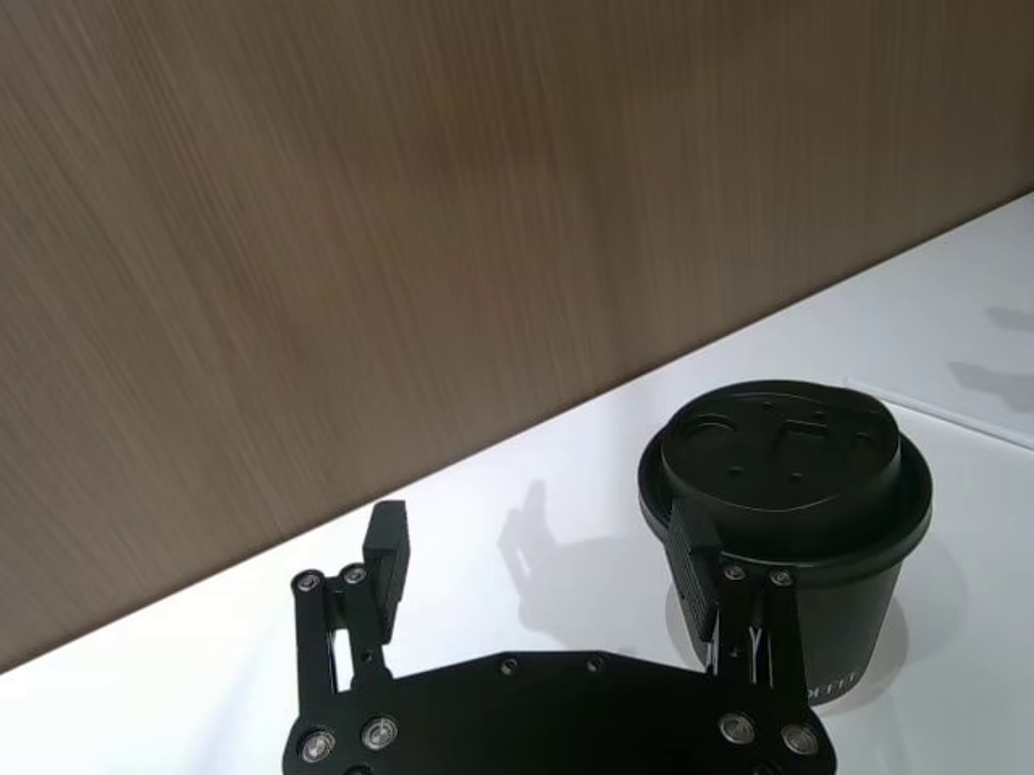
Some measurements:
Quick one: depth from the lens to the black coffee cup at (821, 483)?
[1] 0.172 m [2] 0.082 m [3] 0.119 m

1

